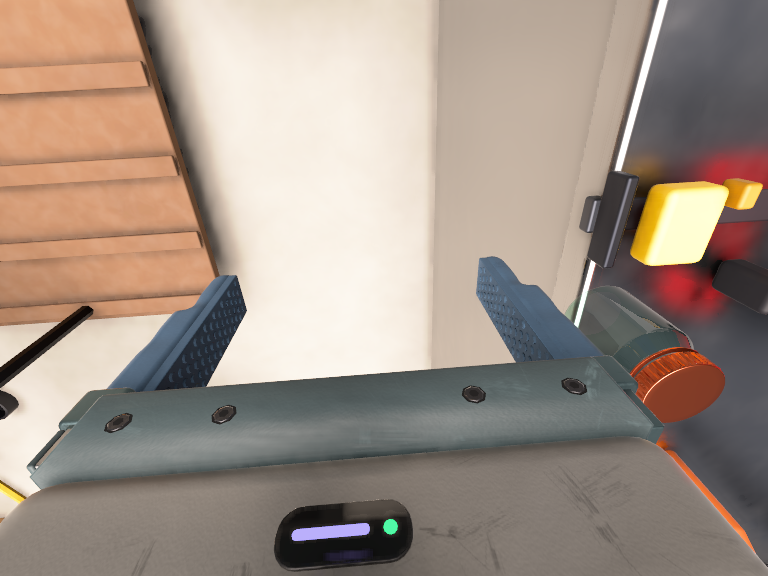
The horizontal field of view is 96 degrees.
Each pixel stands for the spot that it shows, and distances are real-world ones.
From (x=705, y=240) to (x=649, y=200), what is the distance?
0.166 ft

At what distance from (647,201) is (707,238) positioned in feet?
0.166

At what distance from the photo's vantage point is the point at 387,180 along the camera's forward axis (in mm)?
1096

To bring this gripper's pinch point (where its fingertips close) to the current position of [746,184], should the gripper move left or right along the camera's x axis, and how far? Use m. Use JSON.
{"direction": "right", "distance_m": 0.255}

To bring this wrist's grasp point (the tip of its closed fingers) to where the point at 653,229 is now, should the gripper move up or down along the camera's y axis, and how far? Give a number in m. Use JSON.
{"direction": "up", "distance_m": 0.042}

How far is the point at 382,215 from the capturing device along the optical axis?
1.150 meters

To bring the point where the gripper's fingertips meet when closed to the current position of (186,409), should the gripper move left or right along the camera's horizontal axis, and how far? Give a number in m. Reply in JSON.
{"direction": "left", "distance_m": 0.029}

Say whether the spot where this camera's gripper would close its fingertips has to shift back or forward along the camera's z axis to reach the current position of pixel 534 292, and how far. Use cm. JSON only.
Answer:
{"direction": "back", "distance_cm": 3.5}

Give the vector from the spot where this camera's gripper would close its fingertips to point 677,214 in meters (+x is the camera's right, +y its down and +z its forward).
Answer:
(0.221, -0.051, 0.083)

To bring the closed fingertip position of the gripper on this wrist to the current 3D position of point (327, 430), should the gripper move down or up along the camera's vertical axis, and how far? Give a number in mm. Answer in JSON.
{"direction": "down", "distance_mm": 28}

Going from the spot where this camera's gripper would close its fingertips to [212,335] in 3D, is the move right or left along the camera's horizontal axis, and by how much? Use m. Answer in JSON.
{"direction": "left", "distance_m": 0.054}

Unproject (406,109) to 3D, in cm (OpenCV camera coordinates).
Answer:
(6.5, -51.9, 100.2)

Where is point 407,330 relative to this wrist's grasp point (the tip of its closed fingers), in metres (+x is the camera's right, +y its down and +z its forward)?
(0.105, 0.172, 1.219)

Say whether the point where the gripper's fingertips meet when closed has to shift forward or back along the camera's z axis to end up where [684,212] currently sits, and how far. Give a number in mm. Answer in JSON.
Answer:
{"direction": "forward", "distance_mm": 83}

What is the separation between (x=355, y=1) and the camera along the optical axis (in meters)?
0.878

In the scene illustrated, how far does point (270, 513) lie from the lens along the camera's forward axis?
51mm

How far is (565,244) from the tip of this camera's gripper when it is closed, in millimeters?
269

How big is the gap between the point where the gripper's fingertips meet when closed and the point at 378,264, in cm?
107.5

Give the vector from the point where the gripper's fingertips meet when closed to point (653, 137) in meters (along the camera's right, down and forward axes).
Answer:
(0.216, -0.113, 0.098)

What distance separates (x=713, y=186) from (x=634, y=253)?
6.4cm
